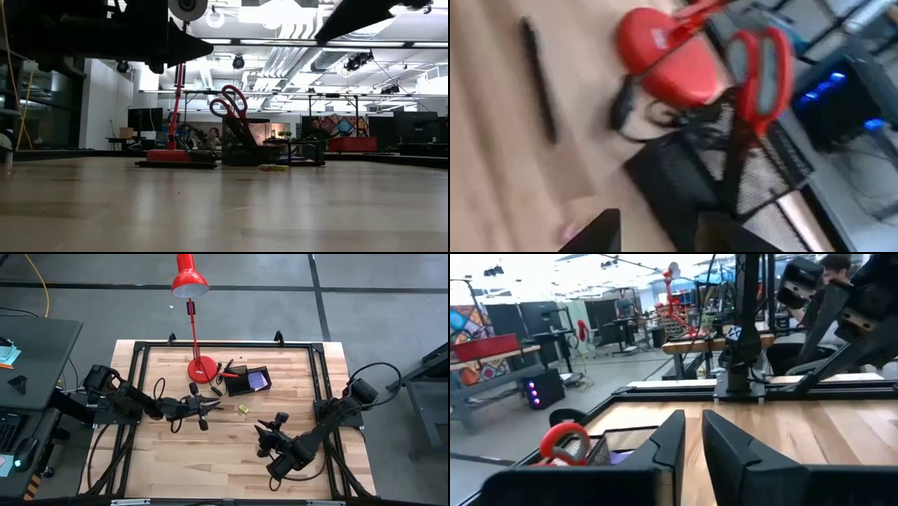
gripper approach offset of the dark pen at 537,78	27.4 cm
the dark pen at 537,78 left/right of gripper	Left
